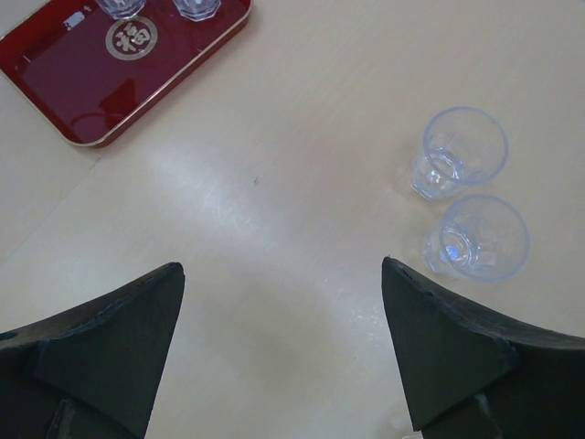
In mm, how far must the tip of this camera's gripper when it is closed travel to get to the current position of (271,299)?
176

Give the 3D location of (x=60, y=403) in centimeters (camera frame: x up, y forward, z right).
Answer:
(-3.6, 7.2, -4.7)

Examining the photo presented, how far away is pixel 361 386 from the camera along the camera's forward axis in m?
0.300

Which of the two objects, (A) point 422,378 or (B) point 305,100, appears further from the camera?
(B) point 305,100

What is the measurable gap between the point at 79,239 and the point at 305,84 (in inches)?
10.41

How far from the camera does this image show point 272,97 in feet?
1.188

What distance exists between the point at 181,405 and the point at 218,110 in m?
0.273

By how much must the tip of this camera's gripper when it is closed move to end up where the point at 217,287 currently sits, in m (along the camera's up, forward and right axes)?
(-0.039, 0.172, -0.063)

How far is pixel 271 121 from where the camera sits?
0.356m

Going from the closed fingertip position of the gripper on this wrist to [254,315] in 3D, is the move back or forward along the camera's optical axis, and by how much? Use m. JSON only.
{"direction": "forward", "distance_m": 0.166}

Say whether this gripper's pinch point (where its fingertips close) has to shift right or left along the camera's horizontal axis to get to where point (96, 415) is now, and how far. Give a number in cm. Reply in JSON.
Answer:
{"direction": "left", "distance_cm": 4.1}

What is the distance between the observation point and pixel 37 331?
0.078m

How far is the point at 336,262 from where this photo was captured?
32.4 cm

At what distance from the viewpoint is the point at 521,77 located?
1.184 feet

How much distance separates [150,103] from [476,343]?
0.362m

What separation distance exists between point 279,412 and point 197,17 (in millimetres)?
392

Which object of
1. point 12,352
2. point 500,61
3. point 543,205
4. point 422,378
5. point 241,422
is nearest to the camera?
point 12,352

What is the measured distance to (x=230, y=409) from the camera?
0.979 feet

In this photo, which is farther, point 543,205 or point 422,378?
point 543,205

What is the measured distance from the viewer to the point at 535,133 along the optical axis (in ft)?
1.140

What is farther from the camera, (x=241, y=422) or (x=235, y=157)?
(x=235, y=157)

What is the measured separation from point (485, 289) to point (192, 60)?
1.143 ft

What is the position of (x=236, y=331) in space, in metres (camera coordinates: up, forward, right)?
(-0.095, 0.312, -0.050)

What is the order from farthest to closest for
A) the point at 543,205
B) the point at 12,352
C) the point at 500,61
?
1. the point at 500,61
2. the point at 543,205
3. the point at 12,352

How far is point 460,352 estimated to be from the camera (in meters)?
0.079

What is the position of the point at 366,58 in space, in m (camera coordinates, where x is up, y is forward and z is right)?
(0.168, 0.370, 0.075)

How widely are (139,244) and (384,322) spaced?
0.231 meters
